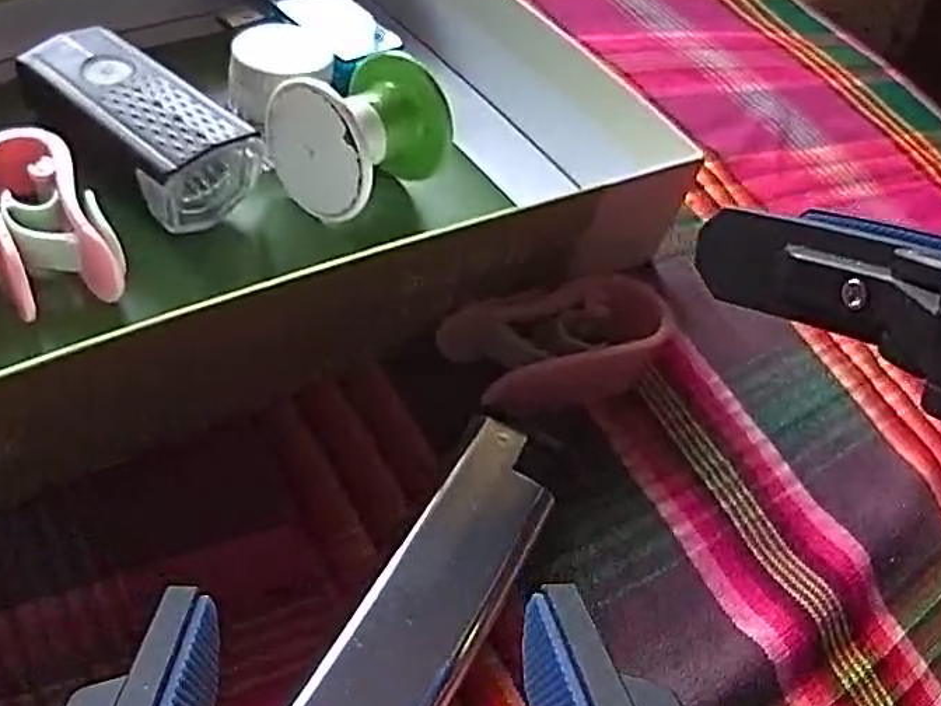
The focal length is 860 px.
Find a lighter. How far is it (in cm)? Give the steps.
Pixel: (419, 626)
Edges: (372, 582), (479, 643)
Apparent size = √((479 − 372)² + (643 − 582)²) = 123 px
True size ≈ 2.0 cm
Depth = focal length × true size ÷ apparent size = 860 × 2.0 ÷ 123 = 14.0 cm
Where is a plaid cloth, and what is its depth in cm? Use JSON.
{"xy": [717, 109], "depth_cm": 27.0}
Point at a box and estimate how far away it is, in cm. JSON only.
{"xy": [143, 415], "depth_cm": 14.1}
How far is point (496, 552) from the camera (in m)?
0.14
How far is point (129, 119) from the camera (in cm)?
17.6
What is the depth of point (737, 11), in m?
0.34
